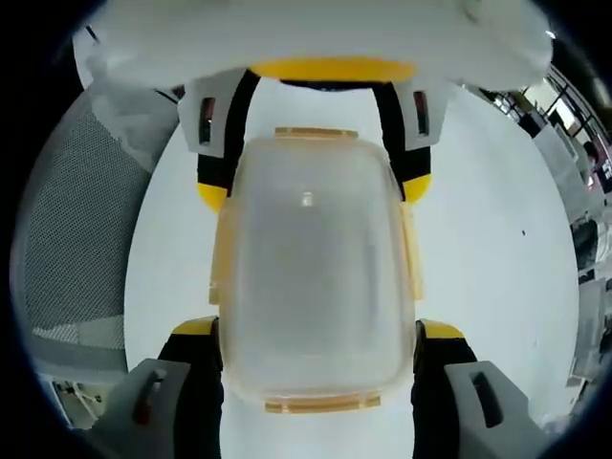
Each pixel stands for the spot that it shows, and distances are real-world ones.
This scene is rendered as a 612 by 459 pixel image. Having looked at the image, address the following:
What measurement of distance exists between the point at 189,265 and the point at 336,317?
0.14 metres

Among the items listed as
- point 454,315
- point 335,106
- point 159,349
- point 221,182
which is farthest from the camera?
point 335,106

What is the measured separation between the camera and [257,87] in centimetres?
26.3

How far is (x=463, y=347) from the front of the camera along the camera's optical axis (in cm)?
6.9

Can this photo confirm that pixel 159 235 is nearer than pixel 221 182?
No

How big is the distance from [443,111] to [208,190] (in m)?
0.13

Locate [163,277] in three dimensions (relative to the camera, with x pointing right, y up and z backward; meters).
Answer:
(-0.149, -0.045, -0.156)

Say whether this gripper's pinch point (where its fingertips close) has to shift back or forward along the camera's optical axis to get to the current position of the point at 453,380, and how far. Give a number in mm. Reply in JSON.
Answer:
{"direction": "back", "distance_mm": 77}

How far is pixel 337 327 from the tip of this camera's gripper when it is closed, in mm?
43

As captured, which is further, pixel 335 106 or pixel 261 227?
pixel 335 106

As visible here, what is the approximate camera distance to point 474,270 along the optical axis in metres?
0.18

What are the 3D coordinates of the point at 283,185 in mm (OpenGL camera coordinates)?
(-30, 46, -197)

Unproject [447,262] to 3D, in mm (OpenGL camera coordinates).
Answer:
(141, -32, -180)

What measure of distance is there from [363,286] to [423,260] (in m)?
0.07

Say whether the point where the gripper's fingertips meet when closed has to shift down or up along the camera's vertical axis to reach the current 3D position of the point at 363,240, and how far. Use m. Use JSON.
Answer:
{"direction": "up", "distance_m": 0.048}

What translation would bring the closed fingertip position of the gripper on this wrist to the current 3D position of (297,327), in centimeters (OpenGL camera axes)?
(-2.5, -2.6, -3.3)

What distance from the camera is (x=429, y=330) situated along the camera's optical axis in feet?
0.30

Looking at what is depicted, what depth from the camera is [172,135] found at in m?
0.22

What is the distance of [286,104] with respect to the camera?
0.24 meters

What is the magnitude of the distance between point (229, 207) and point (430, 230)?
0.635ft

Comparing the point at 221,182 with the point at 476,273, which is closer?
the point at 221,182

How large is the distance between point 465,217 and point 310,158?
0.659 ft

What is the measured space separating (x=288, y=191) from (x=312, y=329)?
0.13 m

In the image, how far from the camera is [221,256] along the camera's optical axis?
127mm

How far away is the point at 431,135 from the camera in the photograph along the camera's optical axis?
0.257 ft

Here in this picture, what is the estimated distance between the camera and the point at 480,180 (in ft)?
0.76

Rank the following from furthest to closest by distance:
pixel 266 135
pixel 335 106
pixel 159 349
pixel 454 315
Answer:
pixel 335 106 → pixel 266 135 → pixel 454 315 → pixel 159 349
